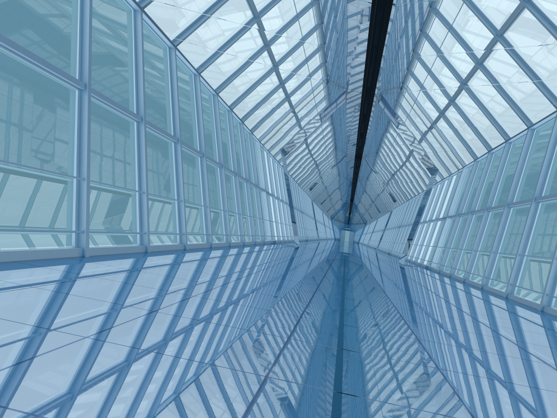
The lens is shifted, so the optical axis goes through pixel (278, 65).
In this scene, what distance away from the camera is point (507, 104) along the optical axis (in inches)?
421

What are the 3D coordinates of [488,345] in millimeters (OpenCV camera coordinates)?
(1901, 2530, 4164)

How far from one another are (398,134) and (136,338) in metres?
11.6

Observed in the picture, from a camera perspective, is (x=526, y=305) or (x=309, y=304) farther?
(x=526, y=305)

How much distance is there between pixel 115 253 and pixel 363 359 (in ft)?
15.8

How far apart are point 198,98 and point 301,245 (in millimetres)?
14168

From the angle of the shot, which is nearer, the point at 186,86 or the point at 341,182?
the point at 341,182

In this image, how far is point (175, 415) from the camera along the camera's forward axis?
1.73m

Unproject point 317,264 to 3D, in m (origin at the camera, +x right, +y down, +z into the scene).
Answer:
(0.97, 4.89, 11.31)

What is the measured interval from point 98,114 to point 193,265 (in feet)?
109

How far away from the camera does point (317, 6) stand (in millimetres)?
6485

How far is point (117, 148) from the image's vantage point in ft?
111

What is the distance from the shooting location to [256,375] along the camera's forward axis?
7.63 feet

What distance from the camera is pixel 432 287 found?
32.2ft

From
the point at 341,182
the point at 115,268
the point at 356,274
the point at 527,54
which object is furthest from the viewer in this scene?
the point at 341,182

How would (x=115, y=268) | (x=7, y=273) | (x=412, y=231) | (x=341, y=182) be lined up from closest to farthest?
1. (x=7, y=273)
2. (x=115, y=268)
3. (x=412, y=231)
4. (x=341, y=182)

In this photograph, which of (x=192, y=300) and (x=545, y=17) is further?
(x=545, y=17)

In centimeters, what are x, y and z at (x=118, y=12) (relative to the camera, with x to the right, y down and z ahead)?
(-1509, -497, 4354)

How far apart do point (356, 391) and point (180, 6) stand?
7.07 meters

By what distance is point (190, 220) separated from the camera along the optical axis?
26.2 m

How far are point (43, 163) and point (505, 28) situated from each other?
39.1 m

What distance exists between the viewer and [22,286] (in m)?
3.56

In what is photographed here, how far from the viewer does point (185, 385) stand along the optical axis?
2.04m
